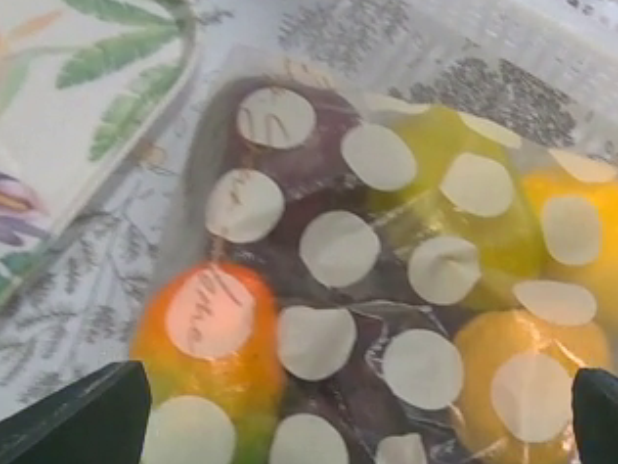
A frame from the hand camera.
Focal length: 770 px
- The surface at (509, 396) — depth?
a: 14.1 cm
b: 4.6 cm
c: 8.0 cm
d: 24.8 cm
- d
- Does the leaf-print tray located at (47, 49) or the surface at (237, 271) sit farther from the camera?
a: the surface at (237, 271)
b: the leaf-print tray located at (47, 49)
- b
- Give me the range from the camera to the surface at (458, 335).
a: 166.7 cm
b: 26.0 cm
c: 48.3 cm
d: 89.7 cm
- b
